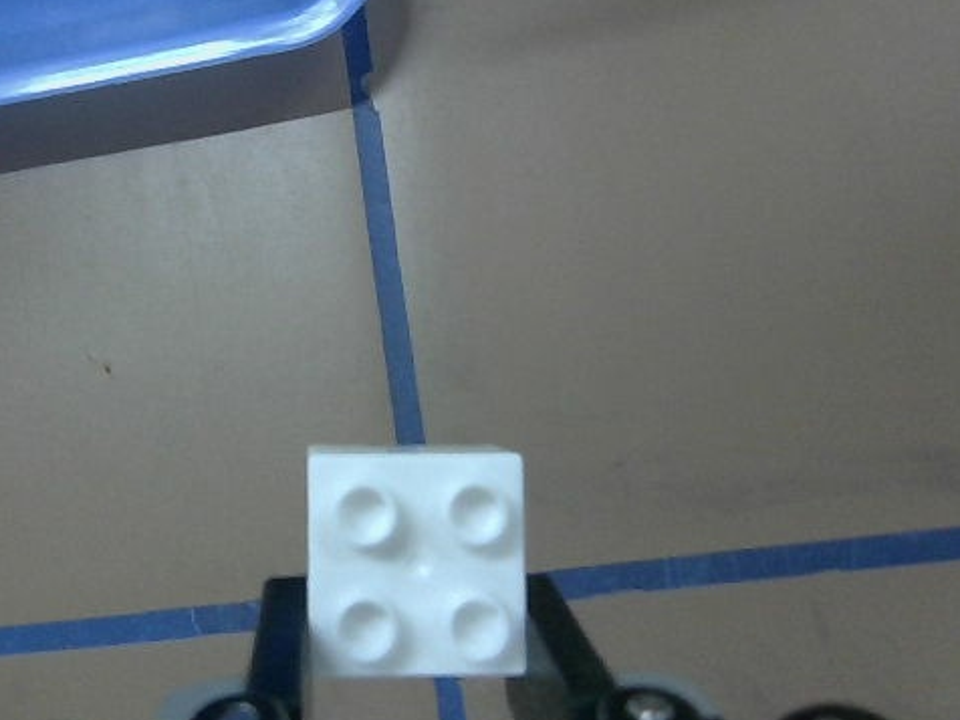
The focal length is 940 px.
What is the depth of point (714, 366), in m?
0.310
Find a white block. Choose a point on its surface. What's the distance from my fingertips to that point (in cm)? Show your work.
Where the fingertips would meet: at (410, 636), depth ≈ 16.0 cm
White block: at (414, 529), depth ≈ 13.6 cm
Forward = object depth - fingertip depth = 13.6 - 16.0 = -2.4 cm
Right of the fingertips ≈ -0.1 cm
Down from the fingertips ≈ -2.4 cm
Distance = √(forward² + right² + down²) = √((-2.4)² + (-0.1)² + (-2.4)²) = 3.4 cm
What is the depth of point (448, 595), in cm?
13.5
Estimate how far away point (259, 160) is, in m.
0.353
